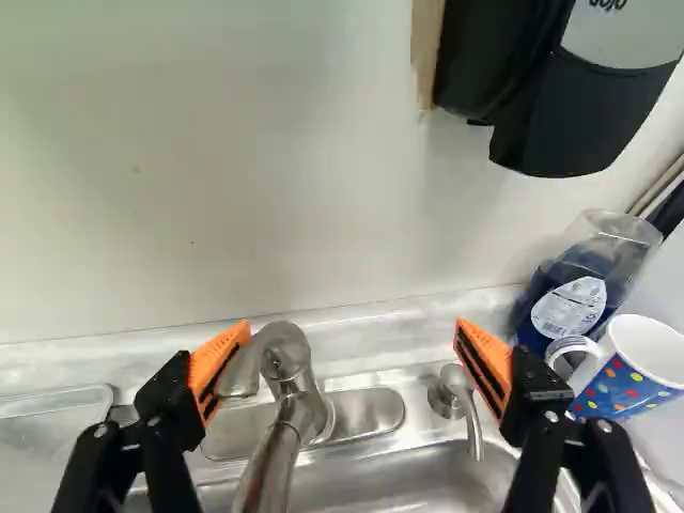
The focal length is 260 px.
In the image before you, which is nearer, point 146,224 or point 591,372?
point 146,224

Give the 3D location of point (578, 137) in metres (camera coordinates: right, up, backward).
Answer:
(0.130, 0.074, -0.143)

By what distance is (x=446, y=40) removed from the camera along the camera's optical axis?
0.578ft

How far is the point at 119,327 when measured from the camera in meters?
0.326

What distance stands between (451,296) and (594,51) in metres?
0.298

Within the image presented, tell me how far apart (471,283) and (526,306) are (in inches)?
2.87

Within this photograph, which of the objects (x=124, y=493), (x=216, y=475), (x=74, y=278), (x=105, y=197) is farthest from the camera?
(x=216, y=475)

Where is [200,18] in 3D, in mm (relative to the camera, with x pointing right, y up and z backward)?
(-96, 157, -157)

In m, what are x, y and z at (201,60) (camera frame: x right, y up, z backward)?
(-0.102, 0.140, -0.171)

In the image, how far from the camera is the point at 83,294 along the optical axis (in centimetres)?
28.3

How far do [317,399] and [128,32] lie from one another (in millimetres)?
334

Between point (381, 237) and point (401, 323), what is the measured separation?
0.463 feet

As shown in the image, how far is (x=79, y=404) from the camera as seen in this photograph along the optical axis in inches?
13.61

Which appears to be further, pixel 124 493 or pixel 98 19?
pixel 98 19

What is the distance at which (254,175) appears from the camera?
0.226m

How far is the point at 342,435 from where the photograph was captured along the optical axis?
1.049 feet

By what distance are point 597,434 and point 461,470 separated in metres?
0.298

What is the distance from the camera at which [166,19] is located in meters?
0.154

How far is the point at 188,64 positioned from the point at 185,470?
0.758 feet

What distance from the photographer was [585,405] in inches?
11.92

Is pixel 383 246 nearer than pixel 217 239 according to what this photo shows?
No

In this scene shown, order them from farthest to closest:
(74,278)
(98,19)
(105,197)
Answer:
1. (74,278)
2. (105,197)
3. (98,19)

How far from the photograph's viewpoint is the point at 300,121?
0.204 m
